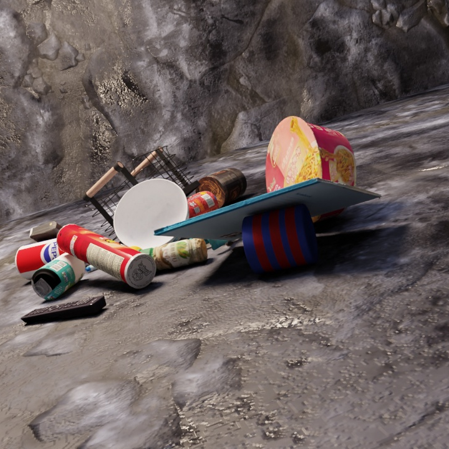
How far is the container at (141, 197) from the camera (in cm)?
122.1
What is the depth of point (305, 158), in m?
0.86
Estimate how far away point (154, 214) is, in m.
1.02
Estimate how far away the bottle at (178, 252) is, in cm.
88.2
